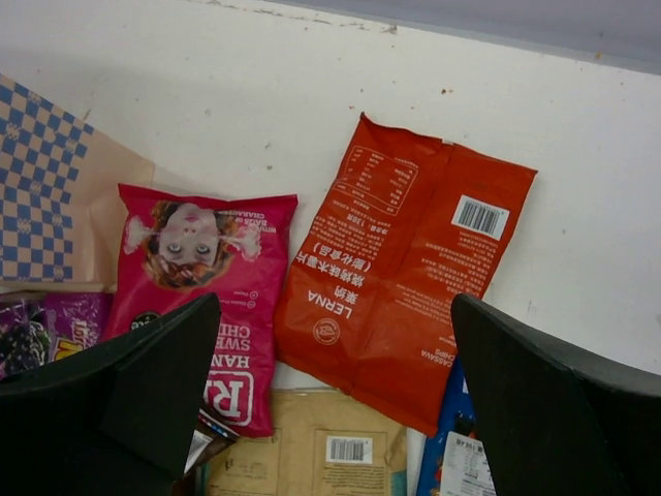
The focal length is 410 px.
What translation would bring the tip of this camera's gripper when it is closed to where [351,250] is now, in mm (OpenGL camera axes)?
(14, 22, -247)

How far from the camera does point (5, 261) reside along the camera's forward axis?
31.5 cm

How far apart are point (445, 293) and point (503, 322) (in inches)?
10.33

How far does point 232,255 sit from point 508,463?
0.356 m

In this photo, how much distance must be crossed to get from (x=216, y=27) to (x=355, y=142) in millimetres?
247

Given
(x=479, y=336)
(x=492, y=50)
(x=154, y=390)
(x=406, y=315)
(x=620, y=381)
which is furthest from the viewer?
(x=492, y=50)

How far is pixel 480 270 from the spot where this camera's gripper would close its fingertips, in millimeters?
257

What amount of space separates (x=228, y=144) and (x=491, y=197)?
0.298m

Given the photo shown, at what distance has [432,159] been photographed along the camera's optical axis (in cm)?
42.3

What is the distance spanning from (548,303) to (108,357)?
41.0 cm

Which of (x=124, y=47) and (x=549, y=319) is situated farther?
(x=124, y=47)

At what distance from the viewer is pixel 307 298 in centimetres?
39.8

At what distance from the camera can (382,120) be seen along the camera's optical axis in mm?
456

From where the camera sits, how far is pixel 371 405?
15.46 inches

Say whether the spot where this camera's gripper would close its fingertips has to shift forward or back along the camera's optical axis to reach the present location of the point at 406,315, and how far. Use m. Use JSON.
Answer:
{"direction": "forward", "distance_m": 0.220}

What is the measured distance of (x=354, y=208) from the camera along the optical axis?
16.11 inches

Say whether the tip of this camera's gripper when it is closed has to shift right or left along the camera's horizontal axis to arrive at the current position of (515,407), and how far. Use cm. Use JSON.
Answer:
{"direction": "right", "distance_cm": 4.4}

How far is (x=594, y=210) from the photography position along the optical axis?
1.353 ft

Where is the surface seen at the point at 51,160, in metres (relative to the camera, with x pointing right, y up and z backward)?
(-0.249, 0.081, -0.348)

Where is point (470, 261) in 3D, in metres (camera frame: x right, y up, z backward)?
(0.121, -0.007, -0.373)

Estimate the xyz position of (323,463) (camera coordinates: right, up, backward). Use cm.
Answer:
(-1.4, -20.0, -38.7)

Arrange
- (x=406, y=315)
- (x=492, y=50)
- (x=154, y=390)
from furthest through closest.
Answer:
(x=492, y=50) → (x=406, y=315) → (x=154, y=390)

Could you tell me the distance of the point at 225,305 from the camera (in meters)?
0.408

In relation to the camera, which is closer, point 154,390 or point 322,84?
point 154,390

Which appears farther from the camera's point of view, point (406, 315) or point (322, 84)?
point (322, 84)

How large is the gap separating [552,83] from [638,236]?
0.609ft

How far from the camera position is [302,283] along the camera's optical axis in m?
0.401
